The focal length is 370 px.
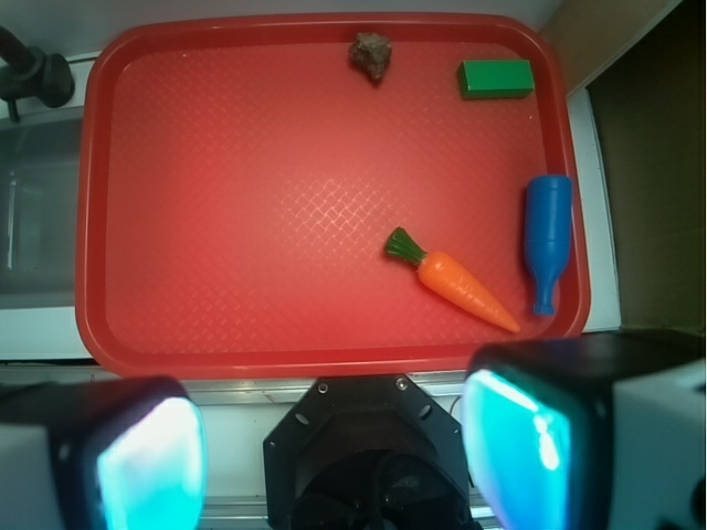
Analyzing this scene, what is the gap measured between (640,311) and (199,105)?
16.86 inches

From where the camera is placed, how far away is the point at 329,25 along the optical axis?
0.309 m

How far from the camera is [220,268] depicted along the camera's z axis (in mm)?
306

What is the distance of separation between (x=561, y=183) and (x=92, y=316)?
0.400m

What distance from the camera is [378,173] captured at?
31.5 centimetres

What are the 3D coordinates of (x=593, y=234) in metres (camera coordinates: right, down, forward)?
(0.234, -0.032, 0.318)

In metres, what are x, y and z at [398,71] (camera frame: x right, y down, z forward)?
(0.056, -0.180, 0.322)

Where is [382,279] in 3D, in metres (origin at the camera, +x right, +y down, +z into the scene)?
(0.039, 0.008, 0.306)

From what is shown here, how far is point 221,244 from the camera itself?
12.13 inches

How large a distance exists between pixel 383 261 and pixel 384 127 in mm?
119

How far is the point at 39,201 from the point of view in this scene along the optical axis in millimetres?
317

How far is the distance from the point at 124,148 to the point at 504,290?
35.4 cm

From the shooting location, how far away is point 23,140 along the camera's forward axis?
32.1 centimetres

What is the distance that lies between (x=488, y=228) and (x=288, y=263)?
0.570 ft

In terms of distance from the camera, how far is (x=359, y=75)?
1.055 ft

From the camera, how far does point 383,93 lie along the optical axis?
0.321 m

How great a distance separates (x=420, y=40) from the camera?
1.059ft
